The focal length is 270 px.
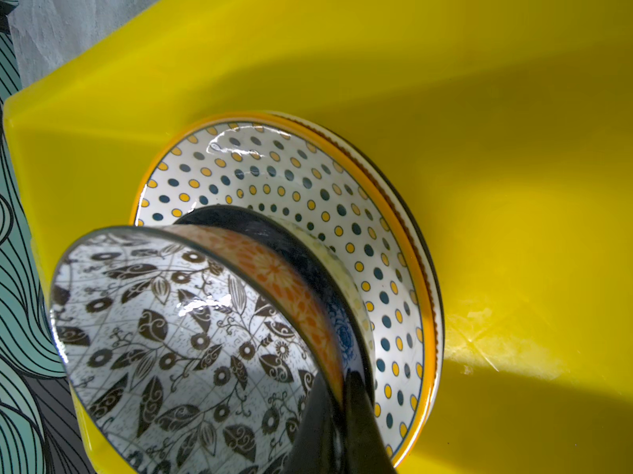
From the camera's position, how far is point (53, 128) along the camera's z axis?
18.1cm

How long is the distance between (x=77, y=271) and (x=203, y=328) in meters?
0.06

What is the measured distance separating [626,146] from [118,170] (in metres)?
0.30

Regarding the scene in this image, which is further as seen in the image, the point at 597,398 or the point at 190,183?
the point at 190,183

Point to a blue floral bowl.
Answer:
(343, 332)

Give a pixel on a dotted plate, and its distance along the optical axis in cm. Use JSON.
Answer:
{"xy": [296, 181], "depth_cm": 15.0}

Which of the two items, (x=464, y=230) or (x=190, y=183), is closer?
(x=464, y=230)

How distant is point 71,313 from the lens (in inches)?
4.37

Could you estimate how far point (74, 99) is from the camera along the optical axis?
14.0cm

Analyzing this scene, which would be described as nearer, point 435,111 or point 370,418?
point 370,418

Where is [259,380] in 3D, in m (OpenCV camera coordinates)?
(-0.028, 0.069, 0.141)

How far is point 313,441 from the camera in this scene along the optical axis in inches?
2.51

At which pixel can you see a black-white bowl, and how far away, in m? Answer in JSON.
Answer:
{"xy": [172, 336], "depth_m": 0.138}

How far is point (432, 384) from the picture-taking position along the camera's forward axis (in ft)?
0.35

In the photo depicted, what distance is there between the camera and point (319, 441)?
63mm

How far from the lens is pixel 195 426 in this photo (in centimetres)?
13.3

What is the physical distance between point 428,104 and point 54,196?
0.24 m

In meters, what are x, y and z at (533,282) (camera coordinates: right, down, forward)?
(0.107, 0.021, 0.124)

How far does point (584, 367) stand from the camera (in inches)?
4.69

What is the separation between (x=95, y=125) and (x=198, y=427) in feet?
0.60
